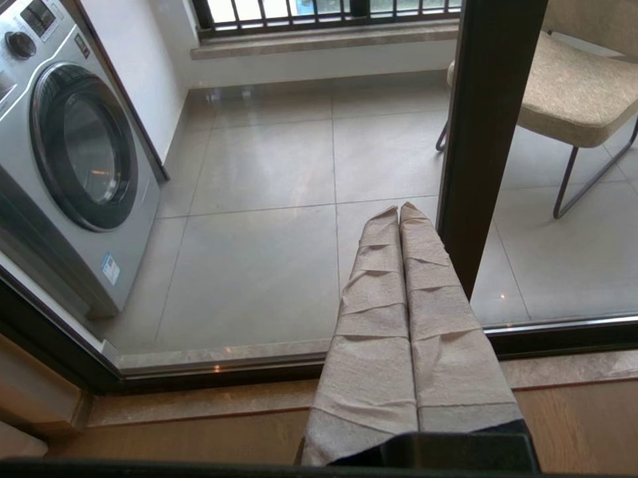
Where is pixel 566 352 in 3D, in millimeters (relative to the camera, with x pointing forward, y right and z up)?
(1057, 648, -299)

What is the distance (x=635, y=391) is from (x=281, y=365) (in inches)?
34.76

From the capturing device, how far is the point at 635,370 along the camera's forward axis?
1.003 m

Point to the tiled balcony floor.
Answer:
(267, 253)

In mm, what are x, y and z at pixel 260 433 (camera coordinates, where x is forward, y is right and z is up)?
(1069, -139, -481)

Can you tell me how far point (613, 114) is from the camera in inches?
42.22

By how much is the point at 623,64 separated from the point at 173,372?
155.7 centimetres

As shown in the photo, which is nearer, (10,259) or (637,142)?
(10,259)

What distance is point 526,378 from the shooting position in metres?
1.030

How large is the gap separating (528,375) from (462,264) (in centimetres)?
48.0

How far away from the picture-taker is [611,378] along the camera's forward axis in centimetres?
99.9

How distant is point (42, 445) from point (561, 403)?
49.50 inches

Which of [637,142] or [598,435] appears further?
[637,142]

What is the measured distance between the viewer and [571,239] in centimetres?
123.1

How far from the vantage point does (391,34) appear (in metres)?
1.505

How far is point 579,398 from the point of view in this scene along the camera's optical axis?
98.6 centimetres

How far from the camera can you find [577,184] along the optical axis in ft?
4.416

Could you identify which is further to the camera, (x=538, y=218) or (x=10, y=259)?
(x=538, y=218)
